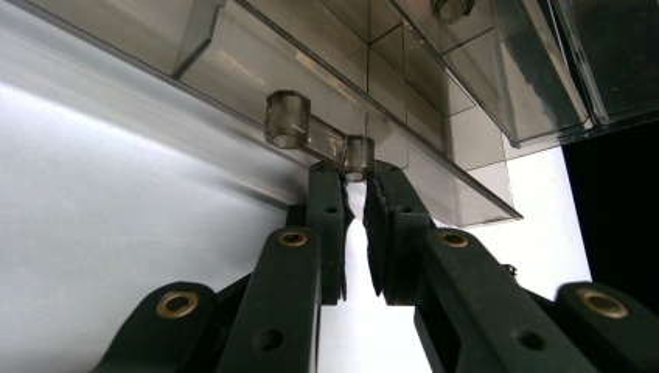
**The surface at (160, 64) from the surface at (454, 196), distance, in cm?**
10.0 cm.

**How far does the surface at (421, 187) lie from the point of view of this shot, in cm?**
11.6 cm.

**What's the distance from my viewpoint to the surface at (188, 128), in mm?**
74 mm.

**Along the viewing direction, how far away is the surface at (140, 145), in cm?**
7.0 cm.

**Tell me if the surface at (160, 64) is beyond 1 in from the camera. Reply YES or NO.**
YES.

